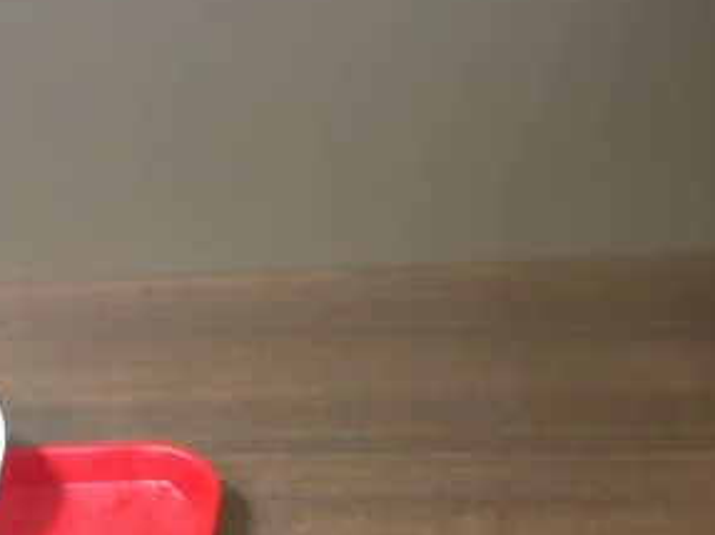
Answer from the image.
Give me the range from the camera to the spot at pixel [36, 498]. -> 38.8 cm
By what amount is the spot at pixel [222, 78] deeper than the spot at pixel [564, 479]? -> 18.0 cm
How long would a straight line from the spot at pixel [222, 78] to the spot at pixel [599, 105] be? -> 27.0 cm
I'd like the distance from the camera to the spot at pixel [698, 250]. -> 63.7 cm
